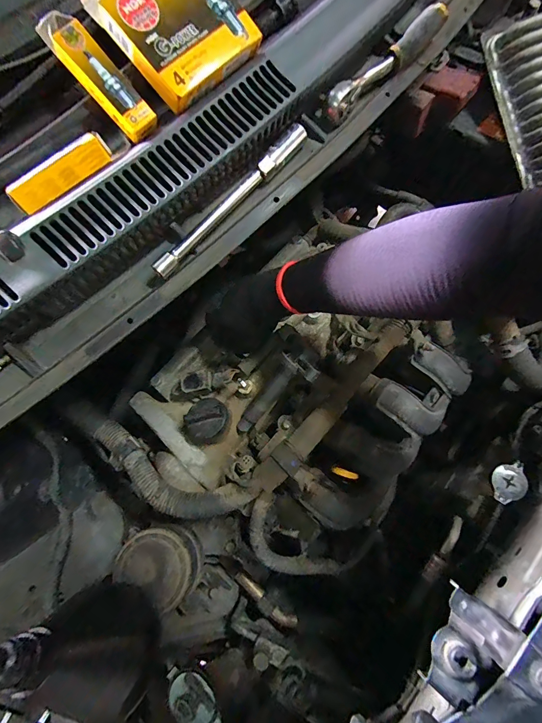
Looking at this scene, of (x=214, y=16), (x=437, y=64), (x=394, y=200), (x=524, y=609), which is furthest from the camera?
(x=394, y=200)

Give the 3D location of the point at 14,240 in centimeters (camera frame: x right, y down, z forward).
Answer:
(-20.5, -9.7, 28.4)

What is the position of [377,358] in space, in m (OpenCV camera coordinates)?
(0.140, -0.004, 0.466)

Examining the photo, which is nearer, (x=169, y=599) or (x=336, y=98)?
(x=336, y=98)

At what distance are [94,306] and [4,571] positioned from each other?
1.117 ft

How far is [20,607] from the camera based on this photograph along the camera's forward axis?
416mm

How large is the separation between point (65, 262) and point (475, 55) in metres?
0.605

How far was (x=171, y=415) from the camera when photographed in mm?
493

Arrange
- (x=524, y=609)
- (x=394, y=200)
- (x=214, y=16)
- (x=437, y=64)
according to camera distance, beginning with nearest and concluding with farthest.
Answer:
(x=214, y=16), (x=524, y=609), (x=437, y=64), (x=394, y=200)

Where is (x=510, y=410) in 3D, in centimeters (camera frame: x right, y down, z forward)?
(42.9, 8.7, 63.3)

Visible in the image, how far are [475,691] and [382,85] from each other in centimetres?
59.4

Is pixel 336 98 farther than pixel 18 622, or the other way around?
pixel 18 622

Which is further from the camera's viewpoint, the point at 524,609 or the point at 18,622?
the point at 18,622

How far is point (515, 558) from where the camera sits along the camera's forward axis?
401 mm

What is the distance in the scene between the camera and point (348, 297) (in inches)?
12.98

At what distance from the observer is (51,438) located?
1.581ft

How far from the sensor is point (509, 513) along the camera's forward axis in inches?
18.70

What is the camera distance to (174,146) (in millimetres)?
307

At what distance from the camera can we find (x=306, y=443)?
17.11 inches

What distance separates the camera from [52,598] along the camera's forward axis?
430 mm

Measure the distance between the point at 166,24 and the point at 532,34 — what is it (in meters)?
0.434

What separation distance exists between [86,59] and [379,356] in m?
0.417

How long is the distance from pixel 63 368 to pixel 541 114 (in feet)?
1.950
